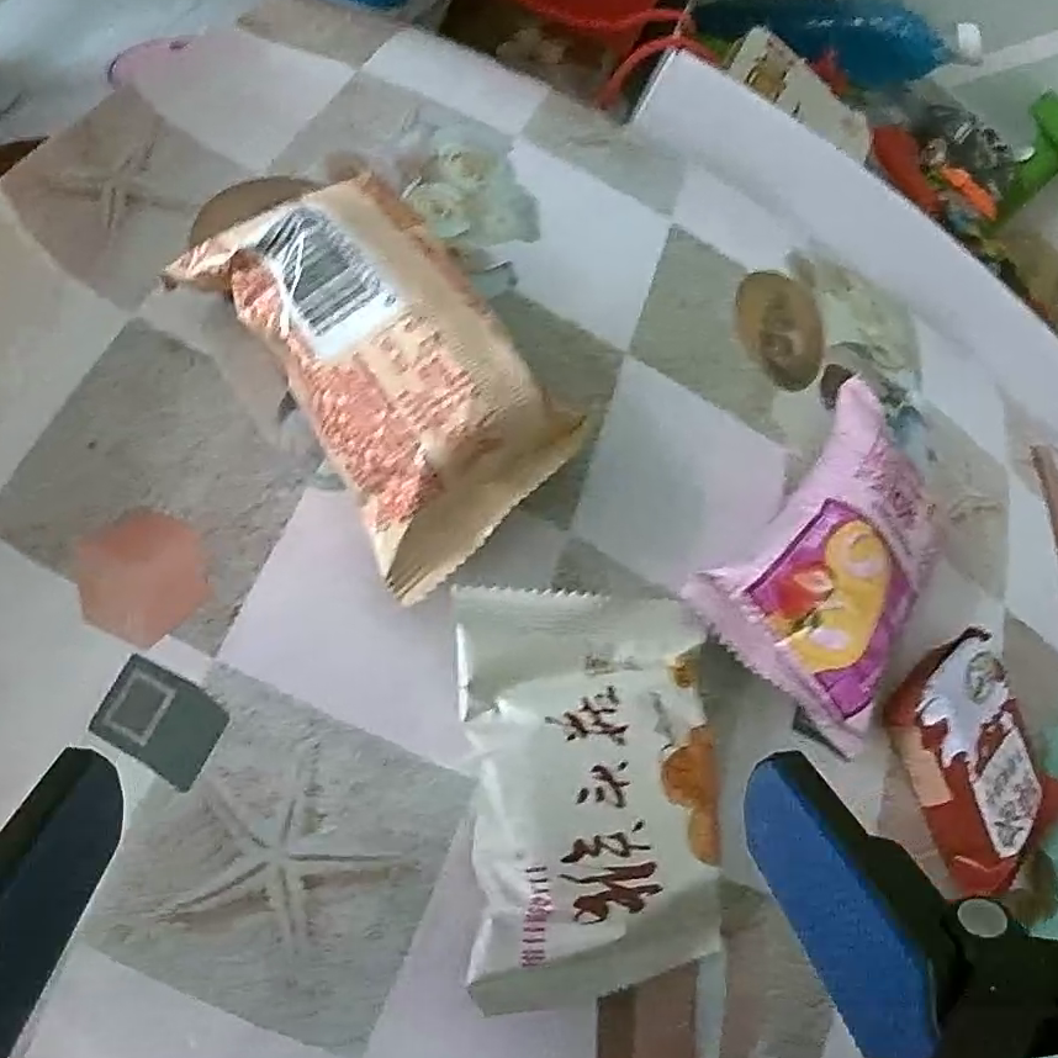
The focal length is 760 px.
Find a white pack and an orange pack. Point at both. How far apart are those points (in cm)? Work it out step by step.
White pack: pixel (593, 831), depth ≈ 13.9 cm
Orange pack: pixel (396, 375), depth ≈ 15.1 cm
Difference in the image plane ≈ 9.9 cm
Depth difference = 15.1 - 13.9 = 1.2 cm
Total distance = √(difference in the image plane² + depth difference²) = √(9.9² + 1.2²) = 10.0 cm
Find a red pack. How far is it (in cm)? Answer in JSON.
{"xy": [975, 770], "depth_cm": 16.9}
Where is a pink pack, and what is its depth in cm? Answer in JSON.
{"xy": [828, 585], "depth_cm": 16.4}
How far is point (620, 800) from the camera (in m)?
0.143
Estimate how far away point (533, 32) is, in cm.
37.3
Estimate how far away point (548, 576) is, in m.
0.180
